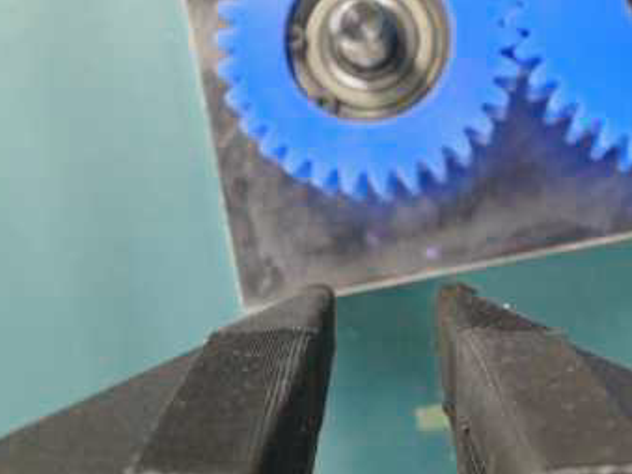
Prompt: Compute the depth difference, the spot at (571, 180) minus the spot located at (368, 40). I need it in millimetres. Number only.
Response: 40

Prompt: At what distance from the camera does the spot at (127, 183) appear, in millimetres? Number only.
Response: 315

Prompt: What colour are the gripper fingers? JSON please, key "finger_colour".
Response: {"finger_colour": "black"}

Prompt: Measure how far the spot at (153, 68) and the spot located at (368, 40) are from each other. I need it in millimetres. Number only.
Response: 93

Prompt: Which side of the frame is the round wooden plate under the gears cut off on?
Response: The plate isn't round or wooden; it's a straight-edged, metal-looking plate, cut off at the top and right.

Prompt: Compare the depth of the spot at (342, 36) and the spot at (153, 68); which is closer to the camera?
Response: spot at (342, 36)

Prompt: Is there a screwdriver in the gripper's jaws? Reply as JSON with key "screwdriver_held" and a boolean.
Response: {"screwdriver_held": false}

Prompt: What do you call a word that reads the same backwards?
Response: A palindrome

